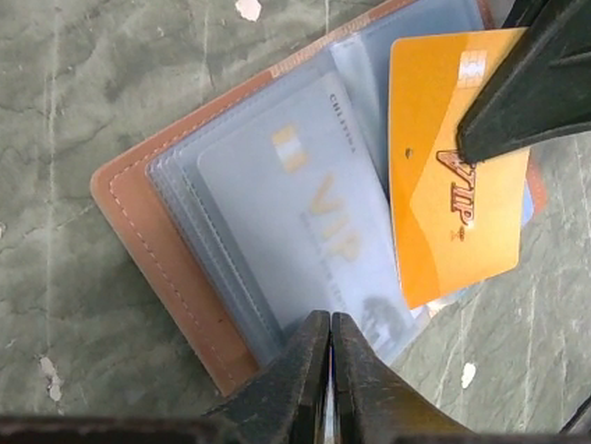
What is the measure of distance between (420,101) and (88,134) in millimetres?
91

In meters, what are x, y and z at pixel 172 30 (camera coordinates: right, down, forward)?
(-0.030, -0.047, 0.139)

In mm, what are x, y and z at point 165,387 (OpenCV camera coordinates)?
(-33, 42, 140)

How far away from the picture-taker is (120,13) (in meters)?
0.132

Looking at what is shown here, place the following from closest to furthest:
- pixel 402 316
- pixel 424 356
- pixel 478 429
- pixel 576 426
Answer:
pixel 402 316, pixel 424 356, pixel 478 429, pixel 576 426

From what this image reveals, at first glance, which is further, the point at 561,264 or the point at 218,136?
the point at 561,264

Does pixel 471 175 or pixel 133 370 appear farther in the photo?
pixel 471 175

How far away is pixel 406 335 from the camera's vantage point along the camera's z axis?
17.6cm

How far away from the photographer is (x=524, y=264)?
0.239m

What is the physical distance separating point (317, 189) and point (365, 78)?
0.126 feet

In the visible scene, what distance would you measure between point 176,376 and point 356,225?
6.5 cm

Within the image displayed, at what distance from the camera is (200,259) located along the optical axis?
133 millimetres

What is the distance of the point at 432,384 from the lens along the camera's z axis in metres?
0.204

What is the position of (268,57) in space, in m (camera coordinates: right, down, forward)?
(-0.007, -0.045, 0.156)

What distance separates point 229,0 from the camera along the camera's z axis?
0.148 m

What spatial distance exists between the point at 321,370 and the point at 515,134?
0.106 meters

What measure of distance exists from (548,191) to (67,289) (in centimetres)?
21.1

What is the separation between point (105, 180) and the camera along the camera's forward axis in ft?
0.418

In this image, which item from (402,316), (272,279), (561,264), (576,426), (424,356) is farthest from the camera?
(576,426)

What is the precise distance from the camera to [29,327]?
4.78 inches

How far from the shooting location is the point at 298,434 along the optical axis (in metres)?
0.071

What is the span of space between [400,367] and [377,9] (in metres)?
0.122

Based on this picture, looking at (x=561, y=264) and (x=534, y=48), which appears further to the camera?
(x=561, y=264)
